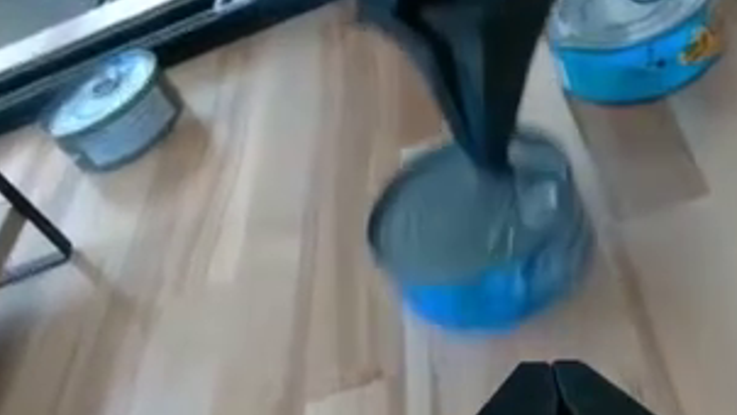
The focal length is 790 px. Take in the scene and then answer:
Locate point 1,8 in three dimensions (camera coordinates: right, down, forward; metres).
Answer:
(-1.860, -1.010, 4.450)

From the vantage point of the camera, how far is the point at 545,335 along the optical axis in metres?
0.286

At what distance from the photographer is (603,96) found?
36.7 centimetres

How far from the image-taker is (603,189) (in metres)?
0.330

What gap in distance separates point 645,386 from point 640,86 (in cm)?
15.9

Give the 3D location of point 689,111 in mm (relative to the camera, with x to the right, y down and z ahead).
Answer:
(144, -44, 343)

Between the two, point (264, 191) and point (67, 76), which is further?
point (67, 76)

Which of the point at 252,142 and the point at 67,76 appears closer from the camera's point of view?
the point at 252,142

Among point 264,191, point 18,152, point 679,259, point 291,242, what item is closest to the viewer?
point 679,259

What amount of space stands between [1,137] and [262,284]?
375 millimetres

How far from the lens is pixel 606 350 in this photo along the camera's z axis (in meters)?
0.269

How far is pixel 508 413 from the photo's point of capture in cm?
8.4

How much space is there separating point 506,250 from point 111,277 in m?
0.248

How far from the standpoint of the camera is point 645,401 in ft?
0.810

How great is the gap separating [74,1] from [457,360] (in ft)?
13.570

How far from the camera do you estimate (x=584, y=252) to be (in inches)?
11.88

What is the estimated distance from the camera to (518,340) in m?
0.290

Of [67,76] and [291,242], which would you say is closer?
[291,242]

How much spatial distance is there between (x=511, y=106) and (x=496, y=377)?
102 mm

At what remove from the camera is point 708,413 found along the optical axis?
0.234 metres

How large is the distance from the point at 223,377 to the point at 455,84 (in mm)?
160

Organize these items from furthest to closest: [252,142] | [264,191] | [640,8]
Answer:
[252,142], [264,191], [640,8]

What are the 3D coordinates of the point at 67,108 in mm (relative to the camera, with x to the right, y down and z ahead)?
(-197, -64, 564)
